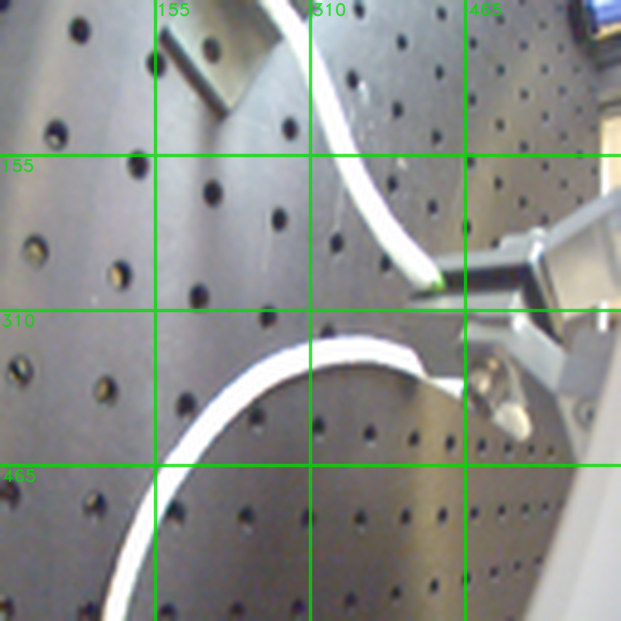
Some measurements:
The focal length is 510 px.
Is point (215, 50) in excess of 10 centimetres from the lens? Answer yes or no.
yes

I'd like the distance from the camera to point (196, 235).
about 15.3 centimetres

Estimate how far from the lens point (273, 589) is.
about 16.7 centimetres

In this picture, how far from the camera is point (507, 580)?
about 25.3 centimetres

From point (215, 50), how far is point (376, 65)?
about 7.1 centimetres

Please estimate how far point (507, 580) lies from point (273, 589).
about 15.2 centimetres

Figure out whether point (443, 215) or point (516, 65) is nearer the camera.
point (443, 215)

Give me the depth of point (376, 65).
about 19.9 centimetres

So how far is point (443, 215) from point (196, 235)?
about 11.7 centimetres

